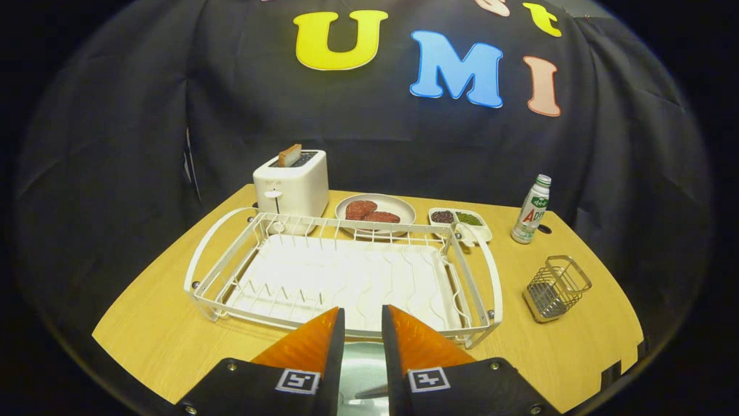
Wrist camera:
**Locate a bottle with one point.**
[531, 210]

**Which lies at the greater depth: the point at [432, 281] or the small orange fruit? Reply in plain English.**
I can't see the small orange fruit here.

